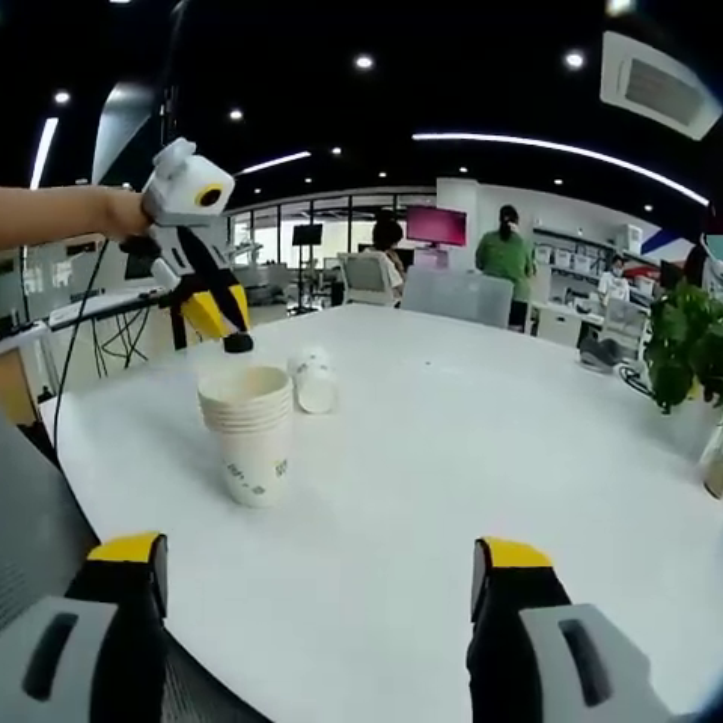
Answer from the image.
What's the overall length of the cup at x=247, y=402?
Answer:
I'd say 11.8 centimetres.
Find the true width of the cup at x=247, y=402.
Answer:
I'd put it at 5.7 centimetres.
